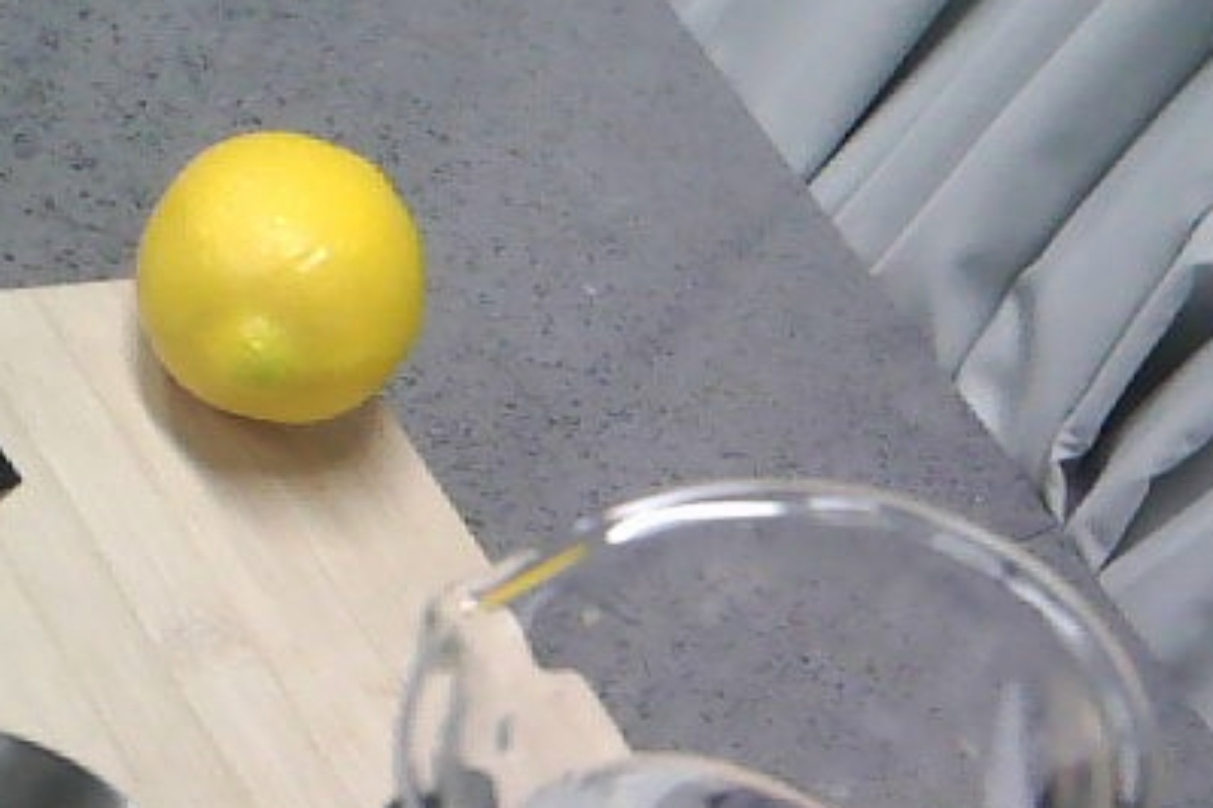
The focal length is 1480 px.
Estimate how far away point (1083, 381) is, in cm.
64.6
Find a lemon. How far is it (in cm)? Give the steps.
Location: (281, 277)
Edges: (281, 135), (281, 420)
Size in the image = 420 - 135 = 285 px
Real size ≈ 6.8 cm
Depth = focal length * real size / size in the image = 1480 * 6.8 / 285 = 35.3 cm
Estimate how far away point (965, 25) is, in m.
0.677
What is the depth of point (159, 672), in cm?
32.0
